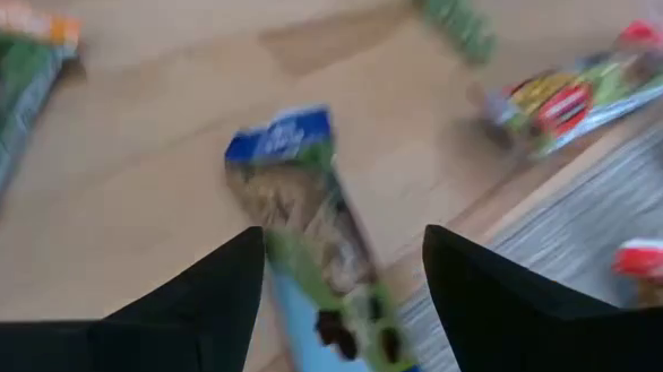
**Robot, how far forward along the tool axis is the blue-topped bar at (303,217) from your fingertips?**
The blue-topped bar at (303,217) is 0.015 metres ahead.

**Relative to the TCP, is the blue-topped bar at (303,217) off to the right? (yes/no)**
no

